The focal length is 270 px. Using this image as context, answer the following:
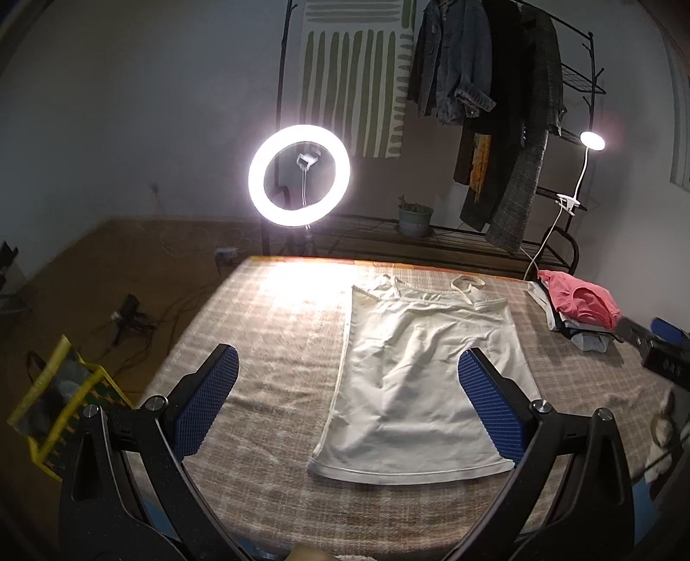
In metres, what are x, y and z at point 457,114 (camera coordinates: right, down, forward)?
(0.346, -0.497, 0.666)

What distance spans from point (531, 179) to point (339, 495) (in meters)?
0.97

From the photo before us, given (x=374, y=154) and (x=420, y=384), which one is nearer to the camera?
(x=420, y=384)

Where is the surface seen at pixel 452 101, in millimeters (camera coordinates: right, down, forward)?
(325, -530, 641)

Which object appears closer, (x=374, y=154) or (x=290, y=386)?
(x=290, y=386)

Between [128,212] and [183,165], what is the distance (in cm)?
89.7

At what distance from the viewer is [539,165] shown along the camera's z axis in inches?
25.98

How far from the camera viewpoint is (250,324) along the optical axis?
0.48 metres

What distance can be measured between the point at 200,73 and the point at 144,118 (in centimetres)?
63.8

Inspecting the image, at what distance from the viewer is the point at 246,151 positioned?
1.46m

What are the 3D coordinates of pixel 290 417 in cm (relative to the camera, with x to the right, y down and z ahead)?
(-7.6, 19.4, 31.8)

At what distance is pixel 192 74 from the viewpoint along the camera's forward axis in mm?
1172

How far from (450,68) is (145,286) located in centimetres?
152.5

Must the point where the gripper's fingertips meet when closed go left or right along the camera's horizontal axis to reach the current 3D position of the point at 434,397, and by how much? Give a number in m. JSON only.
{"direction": "right", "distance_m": 0.129}

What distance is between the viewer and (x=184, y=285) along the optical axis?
1.06 metres

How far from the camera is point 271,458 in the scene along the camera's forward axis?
26.2cm

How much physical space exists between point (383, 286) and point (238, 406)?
39.4cm

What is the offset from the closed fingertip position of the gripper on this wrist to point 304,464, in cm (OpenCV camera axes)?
(-5.1, 19.6, 12.9)

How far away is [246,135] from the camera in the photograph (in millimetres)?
1400

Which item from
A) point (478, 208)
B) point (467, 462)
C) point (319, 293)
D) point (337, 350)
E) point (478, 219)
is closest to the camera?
point (467, 462)

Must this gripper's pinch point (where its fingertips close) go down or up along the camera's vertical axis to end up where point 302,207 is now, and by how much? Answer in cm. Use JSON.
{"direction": "up", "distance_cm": 19.7}

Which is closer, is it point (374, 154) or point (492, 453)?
point (492, 453)

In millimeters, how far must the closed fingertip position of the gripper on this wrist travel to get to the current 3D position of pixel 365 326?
358

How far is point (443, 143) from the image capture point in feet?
4.17

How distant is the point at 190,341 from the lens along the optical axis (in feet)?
1.40

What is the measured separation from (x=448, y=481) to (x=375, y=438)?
115 millimetres

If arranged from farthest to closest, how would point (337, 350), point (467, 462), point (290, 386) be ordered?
1. point (337, 350)
2. point (290, 386)
3. point (467, 462)
